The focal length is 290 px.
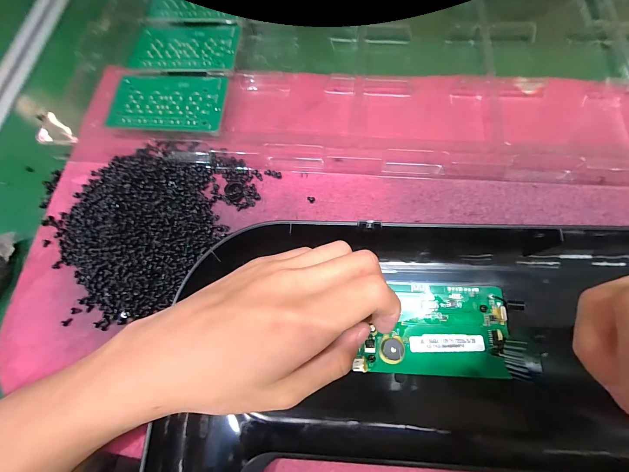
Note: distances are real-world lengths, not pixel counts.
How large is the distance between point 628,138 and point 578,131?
0.119 feet

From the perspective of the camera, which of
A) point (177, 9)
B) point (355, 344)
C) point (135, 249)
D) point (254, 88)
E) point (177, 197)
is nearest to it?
point (355, 344)

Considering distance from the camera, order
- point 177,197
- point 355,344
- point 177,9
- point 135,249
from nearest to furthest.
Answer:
1. point 355,344
2. point 135,249
3. point 177,197
4. point 177,9

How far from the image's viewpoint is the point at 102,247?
0.223 m

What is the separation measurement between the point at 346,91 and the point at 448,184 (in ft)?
0.418

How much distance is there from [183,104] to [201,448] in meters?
0.271

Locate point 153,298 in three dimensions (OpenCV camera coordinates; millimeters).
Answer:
(-123, 48, 222)

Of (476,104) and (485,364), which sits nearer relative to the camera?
(485,364)

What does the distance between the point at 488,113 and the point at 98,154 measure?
35.4 centimetres

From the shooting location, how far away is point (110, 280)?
22.1 centimetres

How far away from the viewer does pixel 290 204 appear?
0.246m

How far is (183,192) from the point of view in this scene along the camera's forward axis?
247 mm

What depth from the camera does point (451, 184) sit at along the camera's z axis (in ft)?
0.798

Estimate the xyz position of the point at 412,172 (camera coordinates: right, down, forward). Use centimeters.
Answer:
(8.3, -5.4, 24.7)

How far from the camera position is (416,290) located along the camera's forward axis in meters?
0.211

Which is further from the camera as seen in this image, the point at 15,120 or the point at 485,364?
the point at 15,120

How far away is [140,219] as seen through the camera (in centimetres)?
22.5

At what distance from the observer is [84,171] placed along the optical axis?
0.855 feet

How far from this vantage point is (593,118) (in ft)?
0.838

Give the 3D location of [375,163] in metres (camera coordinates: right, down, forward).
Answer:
(0.053, -0.063, 0.251)

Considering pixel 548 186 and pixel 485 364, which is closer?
pixel 485 364

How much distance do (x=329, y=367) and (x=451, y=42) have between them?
1.072ft

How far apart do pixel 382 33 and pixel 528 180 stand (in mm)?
199
